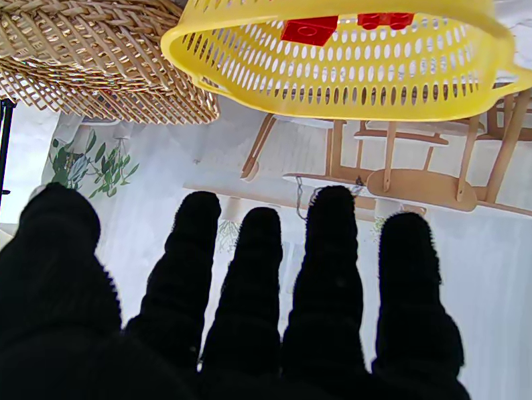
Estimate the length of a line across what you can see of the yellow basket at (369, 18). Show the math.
Actual size ≈ 12.3 cm
Opposite edges: (181, 18), (494, 18)
Size in pixels = 494 - 181 = 313 px
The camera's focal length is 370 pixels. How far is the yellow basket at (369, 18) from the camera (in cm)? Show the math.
Depth = focal length × actual size / size in pixels = 370 × 12.3 / 313 = 14.5 cm
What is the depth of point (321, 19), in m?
0.224
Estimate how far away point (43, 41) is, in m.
0.241
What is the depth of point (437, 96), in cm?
24.2
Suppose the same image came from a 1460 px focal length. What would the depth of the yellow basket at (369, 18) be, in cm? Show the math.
Depth = focal length × actual size / size in pixels = 1460 × 12.3 / 313 = 57.4 cm
